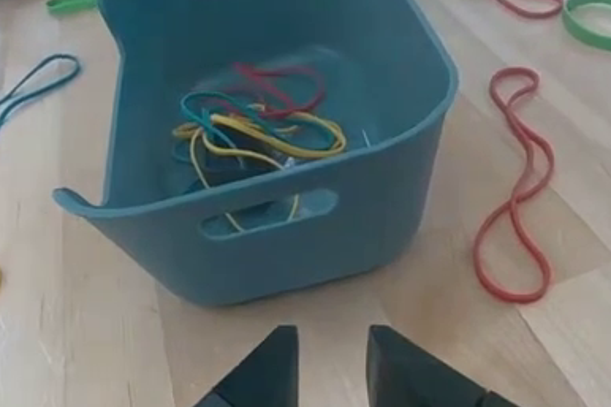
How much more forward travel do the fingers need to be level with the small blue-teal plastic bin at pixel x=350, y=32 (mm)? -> The small blue-teal plastic bin at pixel x=350, y=32 is 232 millimeters ahead.
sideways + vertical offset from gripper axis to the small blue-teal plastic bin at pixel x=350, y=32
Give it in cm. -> Aligning the claw with the small blue-teal plastic bin at pixel x=350, y=32 in the end effector's frame takes 2.5 centimeters to the right and 8.1 centimeters up.
